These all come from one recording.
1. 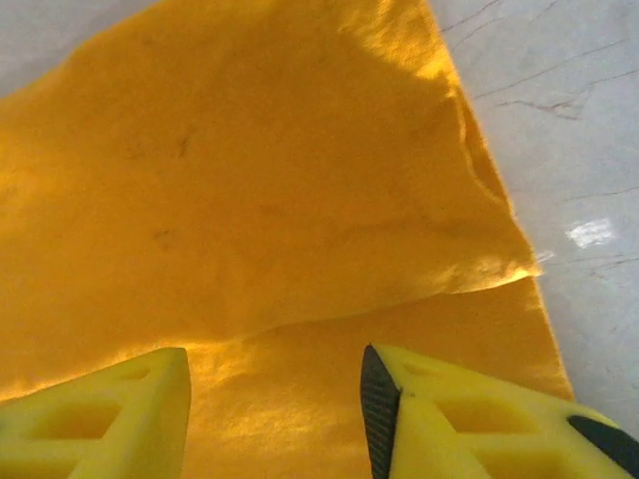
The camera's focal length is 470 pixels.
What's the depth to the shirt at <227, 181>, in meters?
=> 0.157 m
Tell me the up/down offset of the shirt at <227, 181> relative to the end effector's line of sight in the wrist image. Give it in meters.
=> up: 0.007 m
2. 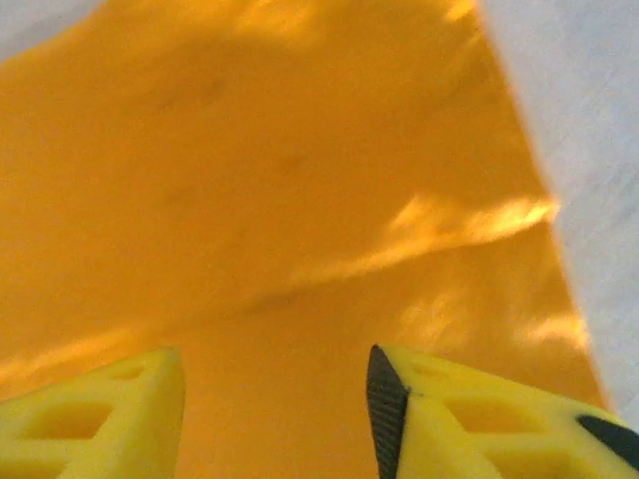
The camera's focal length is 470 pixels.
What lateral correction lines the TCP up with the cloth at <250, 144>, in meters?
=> left: 0.008 m
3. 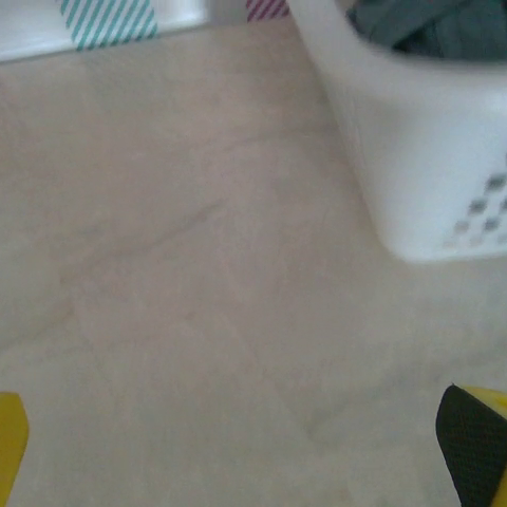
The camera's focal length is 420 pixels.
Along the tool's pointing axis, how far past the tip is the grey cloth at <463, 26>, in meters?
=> 0.194 m
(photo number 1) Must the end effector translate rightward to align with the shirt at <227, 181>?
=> no
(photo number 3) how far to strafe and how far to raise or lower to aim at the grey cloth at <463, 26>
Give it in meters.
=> right: 0.130 m / up: 0.085 m
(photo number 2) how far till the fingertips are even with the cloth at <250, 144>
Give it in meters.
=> 0.082 m
